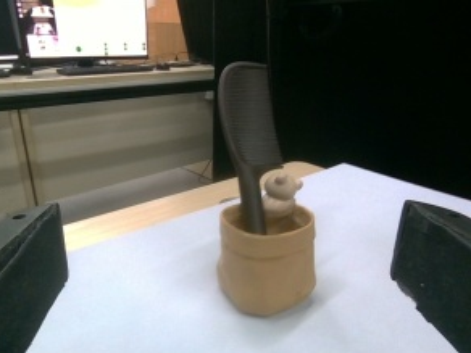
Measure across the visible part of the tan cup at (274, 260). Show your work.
Real span ~ 7.6 cm
Edges: (220, 260), (313, 260)
Apparent span = 313 - 220 = 93 px
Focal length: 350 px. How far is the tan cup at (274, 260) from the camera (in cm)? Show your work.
Depth = focal length * real span / apparent span = 350 * 7.6 / 93 = 28.6 cm
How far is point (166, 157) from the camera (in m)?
1.761
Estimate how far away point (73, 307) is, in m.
0.296
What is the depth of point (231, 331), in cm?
27.3
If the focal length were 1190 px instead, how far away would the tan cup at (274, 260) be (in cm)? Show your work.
Depth = focal length * real span / apparent span = 1190 * 7.6 / 93 = 97.2 cm
